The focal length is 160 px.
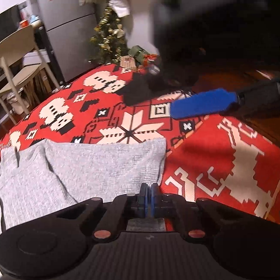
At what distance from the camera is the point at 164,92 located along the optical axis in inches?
3.24

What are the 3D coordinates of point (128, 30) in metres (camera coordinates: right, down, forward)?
(-0.114, -0.961, 1.163)

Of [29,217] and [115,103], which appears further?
[115,103]

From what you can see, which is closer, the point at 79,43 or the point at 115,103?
the point at 115,103

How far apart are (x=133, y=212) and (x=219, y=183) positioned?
4.53 inches

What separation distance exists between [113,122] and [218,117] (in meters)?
0.163

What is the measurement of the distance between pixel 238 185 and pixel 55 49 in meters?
1.625

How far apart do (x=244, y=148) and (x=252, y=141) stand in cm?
2.3

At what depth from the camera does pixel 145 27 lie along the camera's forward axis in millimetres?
1015

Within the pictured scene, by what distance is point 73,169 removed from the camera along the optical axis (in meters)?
0.196

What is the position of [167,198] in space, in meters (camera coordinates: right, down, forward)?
(0.019, 0.041, 0.107)

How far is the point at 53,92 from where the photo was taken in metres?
1.384

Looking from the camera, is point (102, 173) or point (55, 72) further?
point (55, 72)

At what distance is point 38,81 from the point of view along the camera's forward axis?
128.4 cm

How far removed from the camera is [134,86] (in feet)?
0.302

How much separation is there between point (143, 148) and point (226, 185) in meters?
0.111

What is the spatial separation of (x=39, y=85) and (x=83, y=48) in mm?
565

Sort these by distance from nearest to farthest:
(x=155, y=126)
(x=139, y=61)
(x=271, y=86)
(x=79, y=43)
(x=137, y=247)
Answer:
1. (x=137, y=247)
2. (x=271, y=86)
3. (x=155, y=126)
4. (x=139, y=61)
5. (x=79, y=43)

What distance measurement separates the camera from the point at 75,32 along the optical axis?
3.883ft

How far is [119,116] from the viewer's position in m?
0.254

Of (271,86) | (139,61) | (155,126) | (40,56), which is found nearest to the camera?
(271,86)

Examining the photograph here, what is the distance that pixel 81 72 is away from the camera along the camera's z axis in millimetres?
1495

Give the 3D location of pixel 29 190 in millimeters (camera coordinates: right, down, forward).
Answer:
(-157, 67, 179)
